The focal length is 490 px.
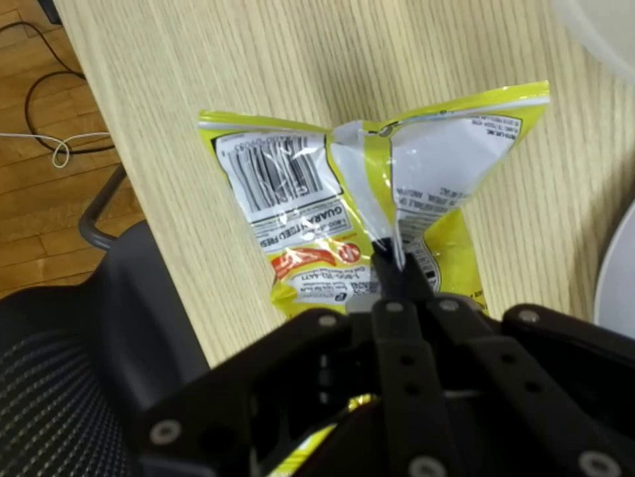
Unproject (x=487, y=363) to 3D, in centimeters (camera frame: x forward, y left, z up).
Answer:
(9.7, -3.4, -2.5)

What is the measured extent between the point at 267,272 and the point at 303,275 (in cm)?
14.3

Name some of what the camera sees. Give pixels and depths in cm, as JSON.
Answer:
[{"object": "yellow chip bag", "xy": [282, 178], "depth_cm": 15.9}]

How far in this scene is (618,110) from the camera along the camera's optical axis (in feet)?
0.845

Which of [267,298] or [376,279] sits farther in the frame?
[267,298]

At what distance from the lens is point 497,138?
0.491ft

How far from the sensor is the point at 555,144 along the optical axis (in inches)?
10.51

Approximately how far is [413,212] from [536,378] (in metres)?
0.072

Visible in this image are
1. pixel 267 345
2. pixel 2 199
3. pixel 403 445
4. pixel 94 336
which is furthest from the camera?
pixel 2 199

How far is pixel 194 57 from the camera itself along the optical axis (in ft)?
0.897

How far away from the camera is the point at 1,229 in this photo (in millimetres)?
1089

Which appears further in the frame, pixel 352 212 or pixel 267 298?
pixel 267 298

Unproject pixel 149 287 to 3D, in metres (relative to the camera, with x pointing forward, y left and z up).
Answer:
(0.621, 0.217, -0.064)

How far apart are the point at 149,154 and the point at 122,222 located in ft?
2.695

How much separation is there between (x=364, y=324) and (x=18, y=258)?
1.209 m

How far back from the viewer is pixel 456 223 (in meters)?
0.170

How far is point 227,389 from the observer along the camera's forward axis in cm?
9.6

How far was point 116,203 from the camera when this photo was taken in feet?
3.431
